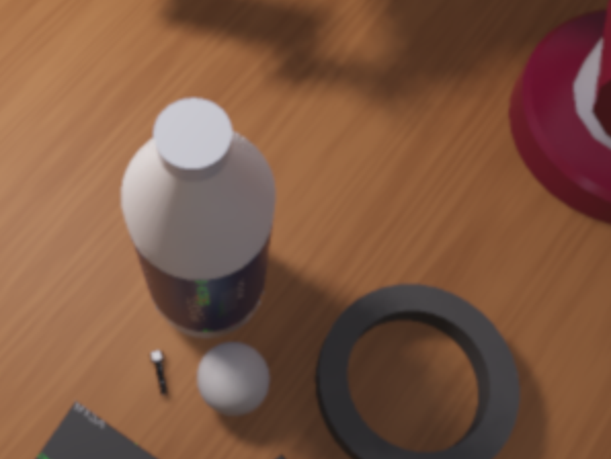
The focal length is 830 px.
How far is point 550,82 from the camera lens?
0.527 meters

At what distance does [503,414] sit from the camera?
1.530ft

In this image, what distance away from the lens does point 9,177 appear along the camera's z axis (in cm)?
51.3

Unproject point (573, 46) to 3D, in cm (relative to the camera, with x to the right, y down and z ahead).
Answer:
(16.4, -11.5, 53.8)

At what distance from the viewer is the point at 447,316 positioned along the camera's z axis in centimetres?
48.2

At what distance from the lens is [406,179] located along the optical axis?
1.758 feet

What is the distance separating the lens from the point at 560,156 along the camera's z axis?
510mm

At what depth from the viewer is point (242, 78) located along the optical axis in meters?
0.551

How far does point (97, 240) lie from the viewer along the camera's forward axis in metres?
0.504

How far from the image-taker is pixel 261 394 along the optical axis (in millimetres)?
453
